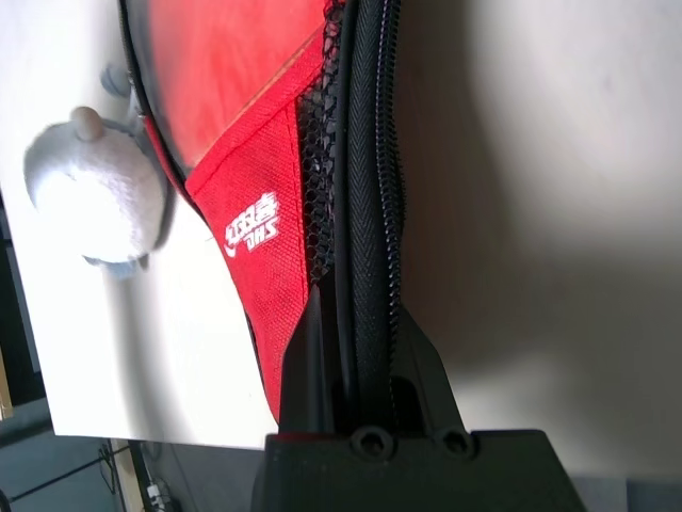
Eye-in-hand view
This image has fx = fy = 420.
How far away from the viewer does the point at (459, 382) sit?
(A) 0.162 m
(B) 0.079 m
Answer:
A
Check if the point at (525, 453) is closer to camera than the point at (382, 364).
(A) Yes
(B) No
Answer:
A
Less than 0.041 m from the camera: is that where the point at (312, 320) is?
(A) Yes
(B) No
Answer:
B
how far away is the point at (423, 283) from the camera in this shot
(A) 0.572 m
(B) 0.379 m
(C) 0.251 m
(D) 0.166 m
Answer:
D
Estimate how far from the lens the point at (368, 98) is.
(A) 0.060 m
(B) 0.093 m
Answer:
B
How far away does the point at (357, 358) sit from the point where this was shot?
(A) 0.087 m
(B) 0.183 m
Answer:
A
